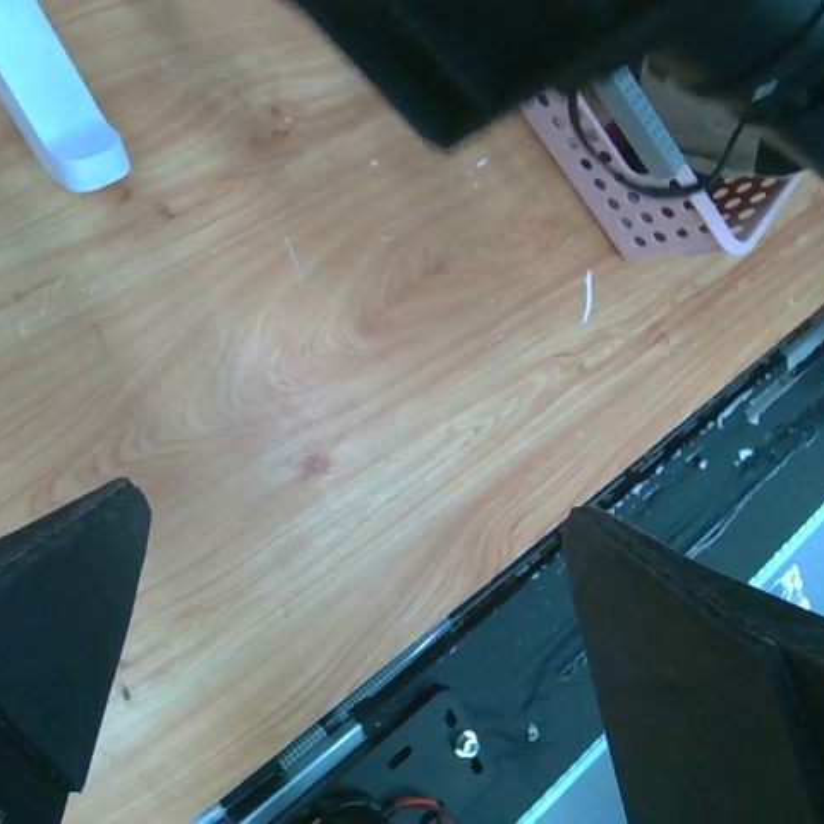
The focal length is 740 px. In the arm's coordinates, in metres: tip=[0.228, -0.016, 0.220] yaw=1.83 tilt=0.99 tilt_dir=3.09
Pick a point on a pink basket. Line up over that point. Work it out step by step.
Pink basket: pixel (711, 222)
Where the gripper would land: (158, 475)
Gap right in the picture ~ 0.265 m
Gap up in the picture ~ 0.137 m
Picture right, in the arm's axes = (cos(yaw), sin(yaw)) = (cos(1.83), sin(1.83)) = (-0.256, 0.967)
Picture up, in the arm's axes = (-sin(yaw), cos(yaw)) = (-0.967, -0.256)
Move = gap right * picture right + gap up * picture up = 0.265 * (-0.256, 0.967) + 0.137 * (-0.967, -0.256) = (-0.200, 0.221) m
Goal = tip + move = (0.228, -0.016) + (-0.200, 0.221) = (0.028, 0.205) m
Length of the move = sqrt((-0.200)**2 + 0.221**2) = 0.298 m
Lined up before the move (within 0.02 m)? 0.298 >= 0.02, so no
